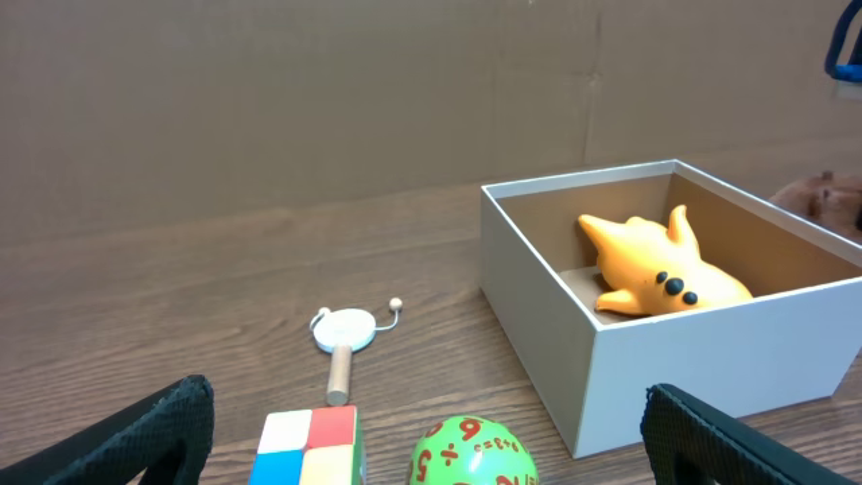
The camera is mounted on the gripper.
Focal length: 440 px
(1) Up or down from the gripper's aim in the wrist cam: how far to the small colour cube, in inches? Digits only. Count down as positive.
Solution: 4.7
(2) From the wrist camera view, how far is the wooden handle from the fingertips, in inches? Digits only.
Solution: 9.2
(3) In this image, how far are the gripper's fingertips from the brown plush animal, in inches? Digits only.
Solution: 15.2
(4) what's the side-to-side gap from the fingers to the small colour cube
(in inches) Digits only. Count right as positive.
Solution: -2.4
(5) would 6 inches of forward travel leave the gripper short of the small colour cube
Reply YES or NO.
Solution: NO
